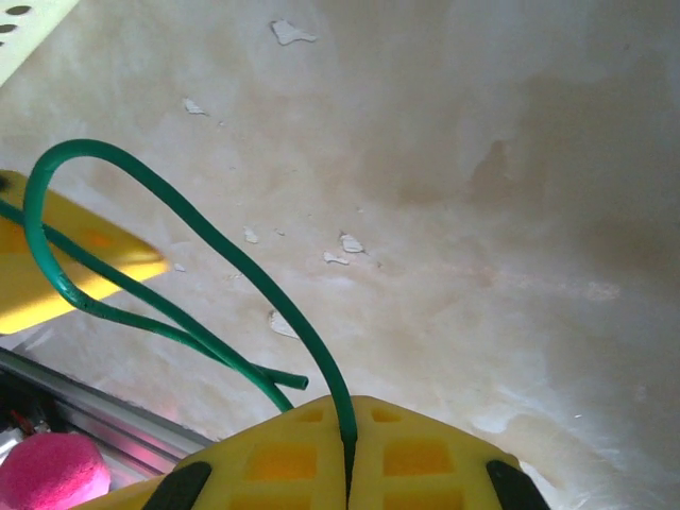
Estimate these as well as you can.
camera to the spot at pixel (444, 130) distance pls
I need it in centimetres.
Approx. 12.0 centimetres.
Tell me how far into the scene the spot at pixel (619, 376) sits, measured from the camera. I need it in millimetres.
Approx. 123 millimetres.
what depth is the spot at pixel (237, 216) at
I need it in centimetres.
Approx. 17.4 centimetres.
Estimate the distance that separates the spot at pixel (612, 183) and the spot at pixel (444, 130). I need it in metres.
Approx. 0.046 metres.
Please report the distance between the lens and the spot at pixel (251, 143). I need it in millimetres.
Approx. 155 millimetres.
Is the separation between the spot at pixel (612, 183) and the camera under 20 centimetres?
Yes.
